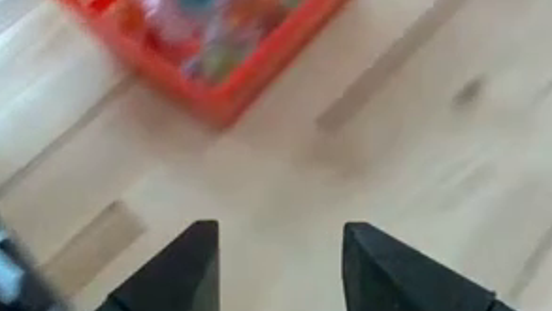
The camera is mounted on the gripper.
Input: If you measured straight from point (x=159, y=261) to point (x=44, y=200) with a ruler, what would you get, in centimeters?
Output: That's roughly 22.8cm.
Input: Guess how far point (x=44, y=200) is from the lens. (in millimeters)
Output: It's about 293mm away.
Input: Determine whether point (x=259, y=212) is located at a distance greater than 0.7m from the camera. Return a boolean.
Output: False
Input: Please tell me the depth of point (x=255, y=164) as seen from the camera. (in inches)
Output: 11.9in.
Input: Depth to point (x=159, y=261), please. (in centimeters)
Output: The depth is 8.6cm.
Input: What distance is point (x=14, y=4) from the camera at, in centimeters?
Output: Around 35.2cm.
